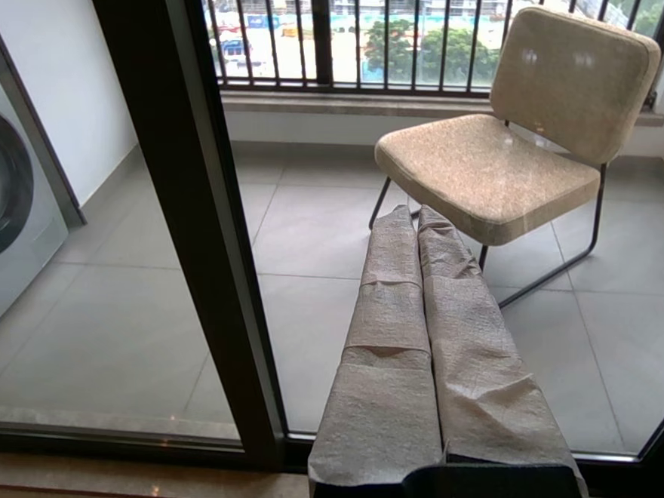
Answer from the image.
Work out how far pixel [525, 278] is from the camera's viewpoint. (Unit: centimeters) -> ~159.7 cm
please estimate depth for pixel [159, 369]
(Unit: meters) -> ~1.460 m
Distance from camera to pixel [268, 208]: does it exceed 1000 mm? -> Yes
